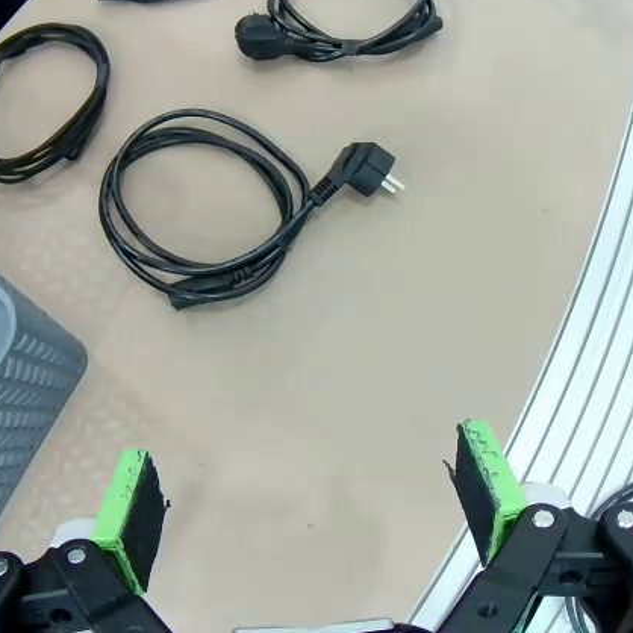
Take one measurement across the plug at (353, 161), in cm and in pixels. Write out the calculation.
True size ≈ 3.6 cm
Opposite edges: (350, 143), (358, 191)
Size in pixels = √((358 - 350)² + (191 - 143)²) = 49 px
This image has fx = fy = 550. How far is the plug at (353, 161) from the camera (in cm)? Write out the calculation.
Distance = focal length · true size / size in pixels = 550 · 3.6 / 49 = 40.4 cm
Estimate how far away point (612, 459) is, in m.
0.500
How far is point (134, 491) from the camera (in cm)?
11.3
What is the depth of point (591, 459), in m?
0.501
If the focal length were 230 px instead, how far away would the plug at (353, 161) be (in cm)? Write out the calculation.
Distance = focal length · true size / size in pixels = 230 · 3.6 / 49 = 16.9 cm
